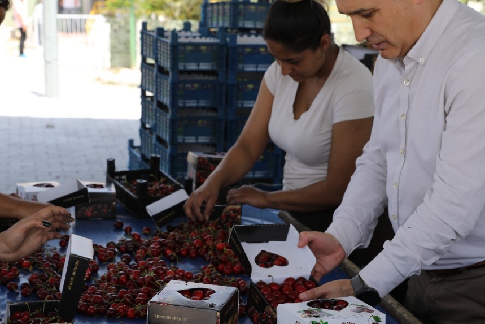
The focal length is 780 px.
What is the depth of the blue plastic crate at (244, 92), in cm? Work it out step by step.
Edges: (244, 72), (244, 117)
Real size: about 33.3 cm
Apparent size = 117 - 72 = 45 px
Depth = focal length * real size / apparent size = 780 * 33.3 / 45 = 577.2 cm
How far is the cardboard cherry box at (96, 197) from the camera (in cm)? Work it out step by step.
Edges: (75, 209), (116, 209)
Real size: about 19.7 cm
Apparent size = 116 - 75 = 41 px
Depth = focal length * real size / apparent size = 780 * 19.7 / 41 = 374.8 cm
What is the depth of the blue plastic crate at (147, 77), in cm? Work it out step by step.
Edges: (147, 63), (147, 91)
Real size: about 23.7 cm
Apparent size = 91 - 63 = 28 px
Depth = focal length * real size / apparent size = 780 * 23.7 / 28 = 660.2 cm
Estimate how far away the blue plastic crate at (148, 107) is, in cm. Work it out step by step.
Edges: (147, 92), (147, 128)
Real size: about 30.7 cm
Apparent size = 128 - 92 = 36 px
Depth = focal length * real size / apparent size = 780 * 30.7 / 36 = 665.2 cm
